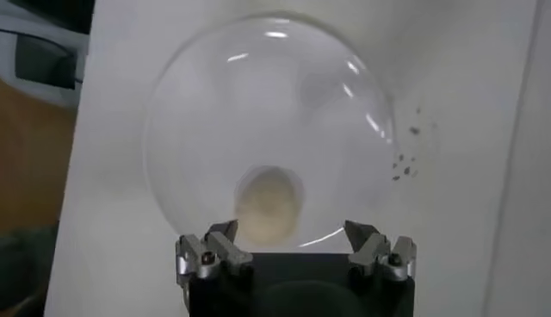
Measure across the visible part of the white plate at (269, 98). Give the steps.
Actual size: about 31.9 cm
Opposite edges: (146, 128), (392, 140)
Size in pixels = sqrt((392 - 146)^2 + (140 - 128)^2) = 246 px
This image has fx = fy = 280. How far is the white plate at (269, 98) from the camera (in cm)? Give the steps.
Depth = focal length * actual size / size in pixels = 280 * 31.9 / 246 = 36.3 cm
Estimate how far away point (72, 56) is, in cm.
82.4
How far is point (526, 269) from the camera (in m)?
0.403
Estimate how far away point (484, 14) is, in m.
0.389
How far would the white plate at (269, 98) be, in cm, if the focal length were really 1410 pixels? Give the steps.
Depth = focal length * actual size / size in pixels = 1410 * 31.9 / 246 = 182.8 cm
